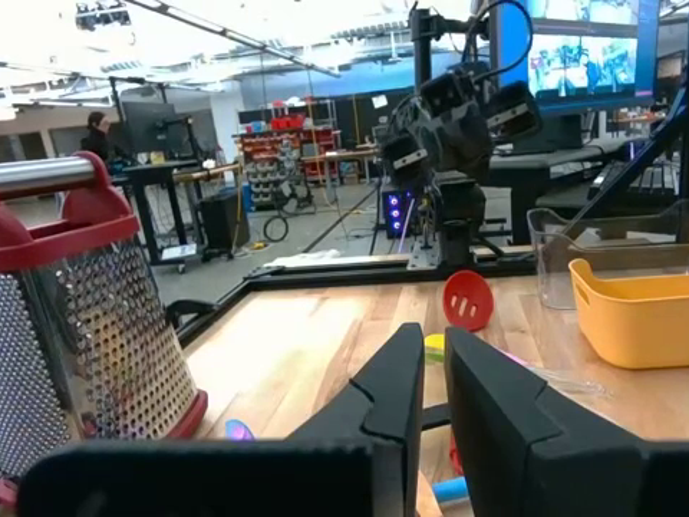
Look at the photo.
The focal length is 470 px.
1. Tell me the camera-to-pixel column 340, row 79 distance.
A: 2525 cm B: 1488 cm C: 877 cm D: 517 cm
D
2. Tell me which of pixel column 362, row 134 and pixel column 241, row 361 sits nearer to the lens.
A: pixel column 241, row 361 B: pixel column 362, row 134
A
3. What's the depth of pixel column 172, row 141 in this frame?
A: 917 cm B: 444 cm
B
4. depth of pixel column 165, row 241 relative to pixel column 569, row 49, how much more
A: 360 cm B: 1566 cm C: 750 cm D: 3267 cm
A
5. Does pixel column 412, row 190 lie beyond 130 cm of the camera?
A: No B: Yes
A
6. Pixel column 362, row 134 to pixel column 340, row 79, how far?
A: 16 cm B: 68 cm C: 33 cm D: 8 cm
B
